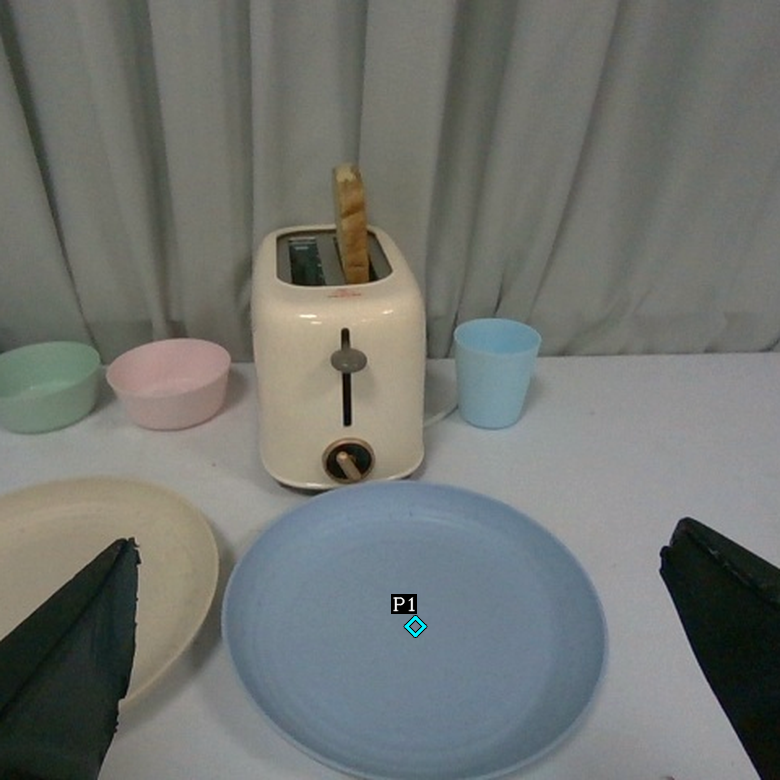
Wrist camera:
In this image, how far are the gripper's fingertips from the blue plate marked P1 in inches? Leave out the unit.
13.0
